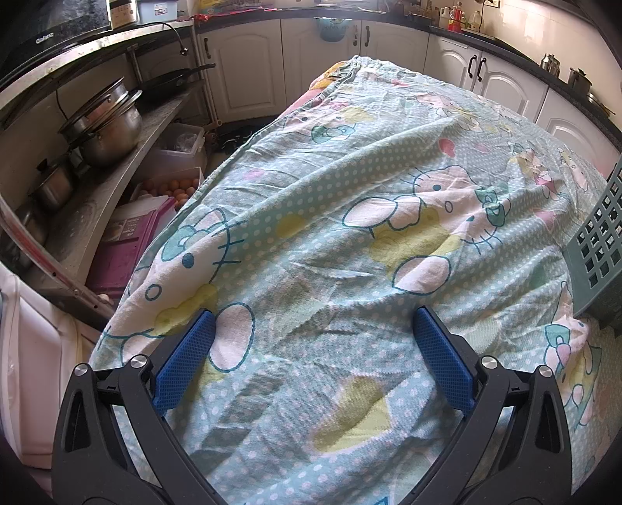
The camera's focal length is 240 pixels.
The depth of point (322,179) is 15 centimetres.
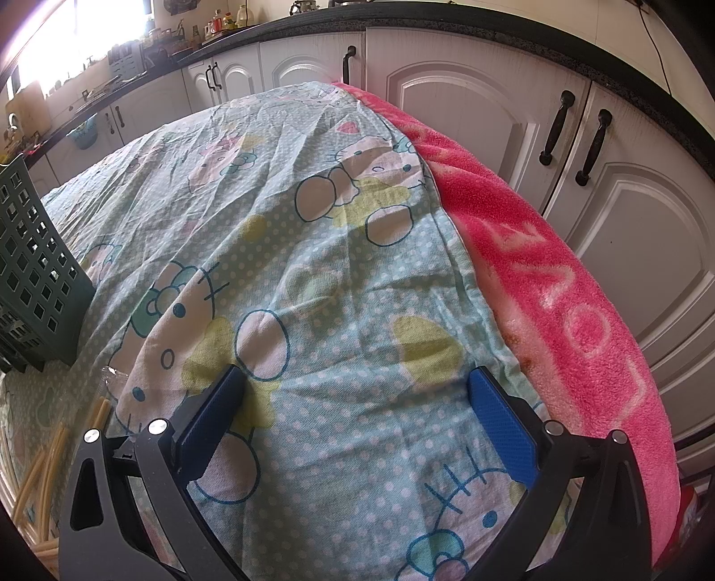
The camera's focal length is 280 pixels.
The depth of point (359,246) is 14 centimetres.
